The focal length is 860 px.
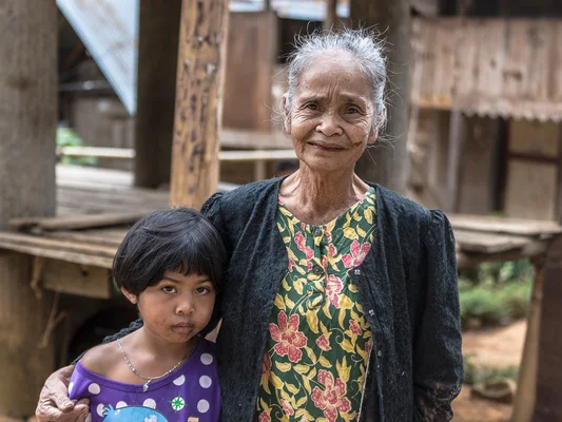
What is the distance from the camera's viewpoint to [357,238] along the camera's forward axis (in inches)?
87.8

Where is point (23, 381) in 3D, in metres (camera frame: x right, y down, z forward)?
(-1.79, 1.18, 5.99)

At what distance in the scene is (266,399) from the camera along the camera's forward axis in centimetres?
224

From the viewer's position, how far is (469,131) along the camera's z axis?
12900mm

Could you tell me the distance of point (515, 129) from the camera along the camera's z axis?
12811mm

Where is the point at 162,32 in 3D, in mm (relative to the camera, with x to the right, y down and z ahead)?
(-1146, -1735, 8348)

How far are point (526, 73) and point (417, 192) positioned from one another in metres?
2.62

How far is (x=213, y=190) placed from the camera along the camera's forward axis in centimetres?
438

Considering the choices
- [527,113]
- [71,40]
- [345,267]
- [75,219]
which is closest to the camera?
[345,267]

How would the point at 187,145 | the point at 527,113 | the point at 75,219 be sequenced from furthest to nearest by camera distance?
the point at 527,113 → the point at 75,219 → the point at 187,145

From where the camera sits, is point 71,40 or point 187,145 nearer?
point 187,145

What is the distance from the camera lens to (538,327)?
6.38 meters

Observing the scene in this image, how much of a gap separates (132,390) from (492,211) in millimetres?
11159

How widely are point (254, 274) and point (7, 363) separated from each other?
4148 millimetres

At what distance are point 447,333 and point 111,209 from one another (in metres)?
5.02

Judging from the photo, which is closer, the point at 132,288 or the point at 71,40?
the point at 132,288

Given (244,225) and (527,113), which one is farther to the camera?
(527,113)

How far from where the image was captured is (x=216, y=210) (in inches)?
93.7

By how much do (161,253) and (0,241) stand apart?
359 centimetres

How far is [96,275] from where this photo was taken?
5642 millimetres

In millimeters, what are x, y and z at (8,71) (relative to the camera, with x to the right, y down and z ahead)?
(-1784, -916, 5655)

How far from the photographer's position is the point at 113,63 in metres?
15.0

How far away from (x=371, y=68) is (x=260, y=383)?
2.85 ft
